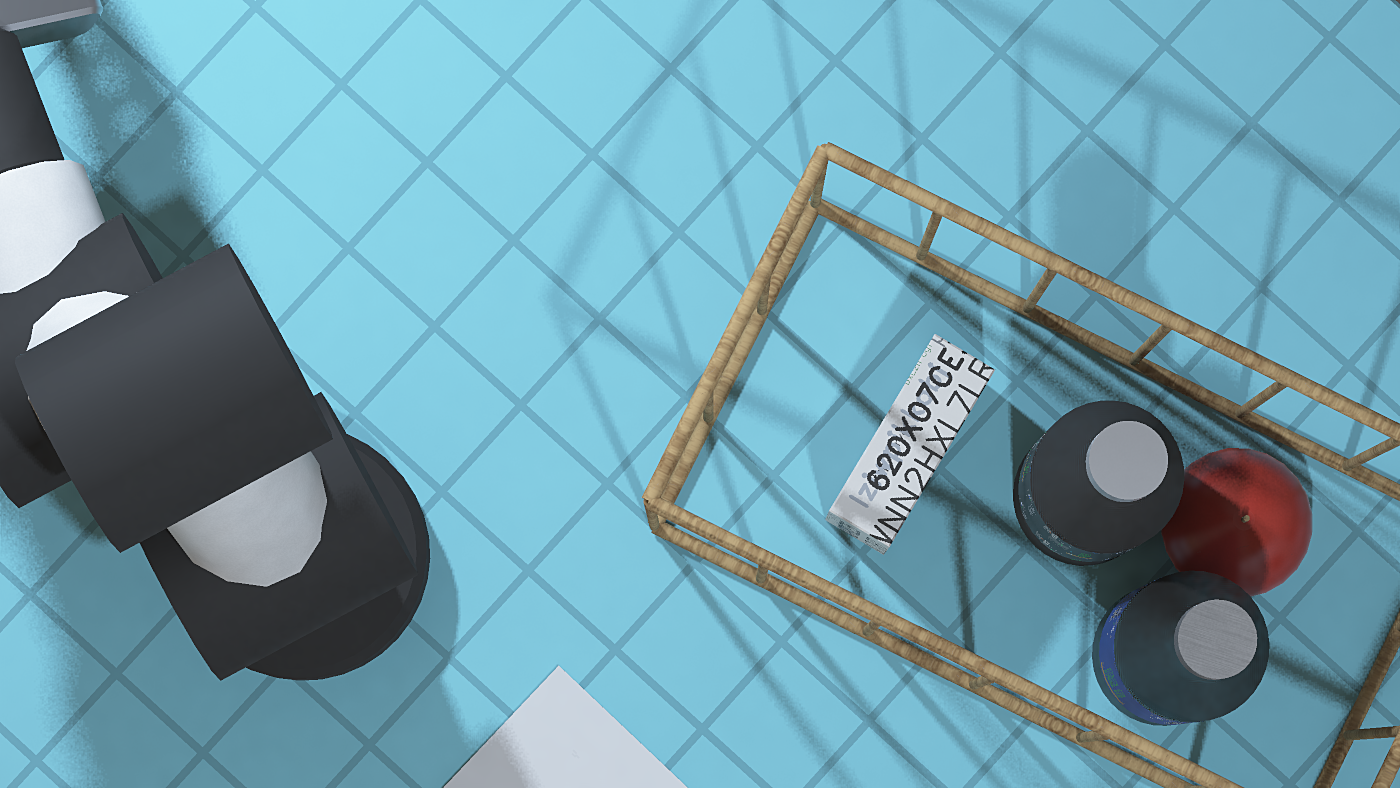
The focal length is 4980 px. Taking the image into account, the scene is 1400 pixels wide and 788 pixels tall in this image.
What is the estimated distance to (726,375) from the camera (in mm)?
2115

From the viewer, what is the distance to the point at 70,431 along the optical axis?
177.9 cm

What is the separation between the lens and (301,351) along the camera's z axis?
83.62 inches

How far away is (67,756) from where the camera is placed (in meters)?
2.111

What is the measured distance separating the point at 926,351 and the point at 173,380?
391 millimetres

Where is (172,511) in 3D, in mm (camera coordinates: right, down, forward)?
(-191, 43, 1803)

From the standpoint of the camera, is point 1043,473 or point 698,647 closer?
point 1043,473

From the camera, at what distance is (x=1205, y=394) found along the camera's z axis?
2.114 m

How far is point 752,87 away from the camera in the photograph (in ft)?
6.996

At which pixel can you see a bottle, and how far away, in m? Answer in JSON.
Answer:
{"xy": [1098, 483], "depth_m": 1.887}

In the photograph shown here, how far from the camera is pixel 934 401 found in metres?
2.049

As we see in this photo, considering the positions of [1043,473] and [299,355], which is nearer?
[1043,473]

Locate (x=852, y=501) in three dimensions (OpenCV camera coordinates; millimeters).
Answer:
(63, 44, 2046)

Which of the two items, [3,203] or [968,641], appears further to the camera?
[968,641]

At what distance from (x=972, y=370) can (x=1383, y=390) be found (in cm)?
19.3

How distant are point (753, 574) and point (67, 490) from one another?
0.294 metres

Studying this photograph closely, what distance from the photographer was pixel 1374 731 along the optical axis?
200.4 centimetres

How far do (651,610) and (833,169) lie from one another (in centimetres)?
20.4
